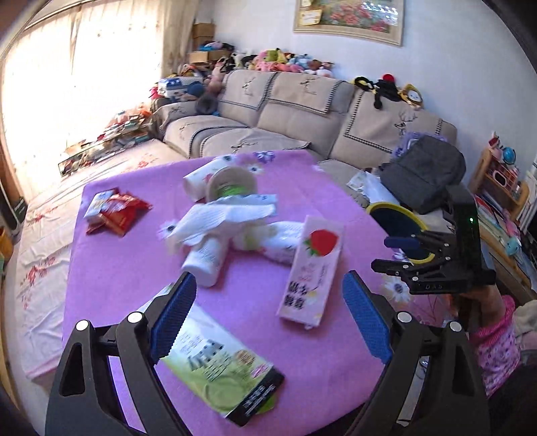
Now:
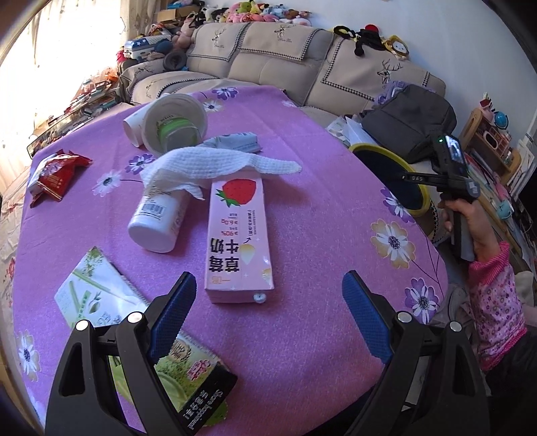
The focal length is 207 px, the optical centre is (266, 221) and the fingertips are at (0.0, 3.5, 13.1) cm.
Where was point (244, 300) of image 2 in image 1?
[297, 326]
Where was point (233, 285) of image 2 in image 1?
[295, 317]
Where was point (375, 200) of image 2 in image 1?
[386, 255]
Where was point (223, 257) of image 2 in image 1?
[295, 296]
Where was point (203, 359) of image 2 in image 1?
[263, 364]
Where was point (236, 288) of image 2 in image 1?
[296, 319]
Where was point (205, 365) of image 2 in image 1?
[264, 368]
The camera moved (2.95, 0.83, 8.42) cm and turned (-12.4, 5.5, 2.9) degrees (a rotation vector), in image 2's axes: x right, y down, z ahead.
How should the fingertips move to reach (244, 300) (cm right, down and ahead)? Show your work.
In image 1: (297, 326)
Lens distortion: too large to triangulate
Estimated depth ≈ 15.0 cm
Right of the camera ≈ -1.7 cm
Down from the camera ≈ 6.1 cm
From the fingertips = (right, down, depth) − fingertips = (-1.7, 6.1, 15.0) − (0.0, 3.5, 13.1) = (-1.7, 2.6, 1.9) cm
Between the fingers? no
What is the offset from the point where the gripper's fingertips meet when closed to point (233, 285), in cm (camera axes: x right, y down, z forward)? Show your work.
In image 1: (295, 317)
Lens distortion: too large to triangulate
Estimated depth ≈ 13.6 cm
Right of the camera ≈ -2.3 cm
Down from the camera ≈ 4.5 cm
From the fingertips = (right, down, depth) − fingertips = (-2.3, 4.5, 13.6) − (0.0, 3.5, 13.1) = (-2.3, 1.0, 0.5) cm
Between the fingers? maybe
